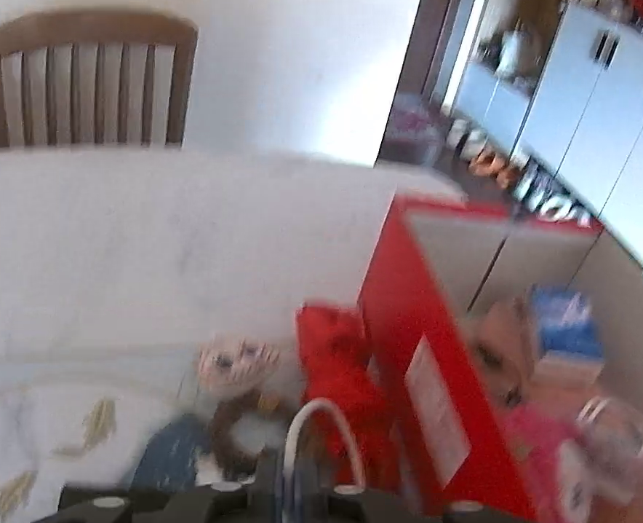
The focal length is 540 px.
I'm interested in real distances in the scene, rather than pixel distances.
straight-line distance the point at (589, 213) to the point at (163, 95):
190 cm
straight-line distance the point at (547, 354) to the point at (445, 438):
13 cm
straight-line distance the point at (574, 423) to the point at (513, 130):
258 cm
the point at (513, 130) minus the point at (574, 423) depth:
232 cm
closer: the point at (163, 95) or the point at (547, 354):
the point at (547, 354)
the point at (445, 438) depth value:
27 cm
